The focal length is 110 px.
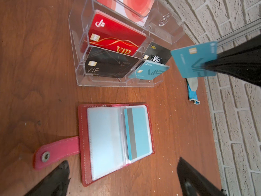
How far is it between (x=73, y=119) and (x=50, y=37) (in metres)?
0.11

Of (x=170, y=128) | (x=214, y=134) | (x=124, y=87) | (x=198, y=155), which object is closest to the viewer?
(x=124, y=87)

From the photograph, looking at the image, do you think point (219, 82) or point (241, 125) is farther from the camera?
point (219, 82)

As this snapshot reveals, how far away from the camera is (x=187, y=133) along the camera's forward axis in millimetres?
387

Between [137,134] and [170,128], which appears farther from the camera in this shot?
[170,128]

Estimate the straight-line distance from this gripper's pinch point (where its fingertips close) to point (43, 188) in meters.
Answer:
0.06

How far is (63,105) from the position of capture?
0.14 metres

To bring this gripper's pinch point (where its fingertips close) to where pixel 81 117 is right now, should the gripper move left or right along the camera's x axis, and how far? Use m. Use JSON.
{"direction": "left", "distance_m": 0.064}

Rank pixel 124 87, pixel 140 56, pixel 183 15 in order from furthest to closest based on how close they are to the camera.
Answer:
pixel 183 15, pixel 124 87, pixel 140 56

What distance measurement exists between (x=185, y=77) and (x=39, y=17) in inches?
9.82

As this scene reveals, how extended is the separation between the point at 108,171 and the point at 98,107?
9.3 cm

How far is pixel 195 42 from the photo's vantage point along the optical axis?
0.69 metres

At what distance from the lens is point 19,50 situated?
0.13 m

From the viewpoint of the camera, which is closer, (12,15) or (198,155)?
(12,15)

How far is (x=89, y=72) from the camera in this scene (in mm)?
168

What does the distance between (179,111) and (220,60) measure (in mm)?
232

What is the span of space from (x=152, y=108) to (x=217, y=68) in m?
0.14

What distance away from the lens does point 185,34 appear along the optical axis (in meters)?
0.59

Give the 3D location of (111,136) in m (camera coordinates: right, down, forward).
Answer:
(-0.031, 0.059, 0.176)

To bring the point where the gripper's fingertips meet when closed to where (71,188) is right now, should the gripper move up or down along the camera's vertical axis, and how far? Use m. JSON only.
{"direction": "down", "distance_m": 0.052}

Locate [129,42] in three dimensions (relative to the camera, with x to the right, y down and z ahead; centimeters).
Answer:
(-0.3, -7.7, 16.7)

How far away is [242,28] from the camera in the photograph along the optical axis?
608 millimetres

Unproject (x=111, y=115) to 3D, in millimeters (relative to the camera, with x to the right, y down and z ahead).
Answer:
(-33, 29, 183)

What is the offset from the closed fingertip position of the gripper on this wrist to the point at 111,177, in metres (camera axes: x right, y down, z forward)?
(-0.025, 0.065, 0.078)

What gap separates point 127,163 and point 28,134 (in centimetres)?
14.7

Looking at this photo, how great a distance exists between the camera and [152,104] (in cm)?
28.3

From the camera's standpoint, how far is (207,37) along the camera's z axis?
0.66 m
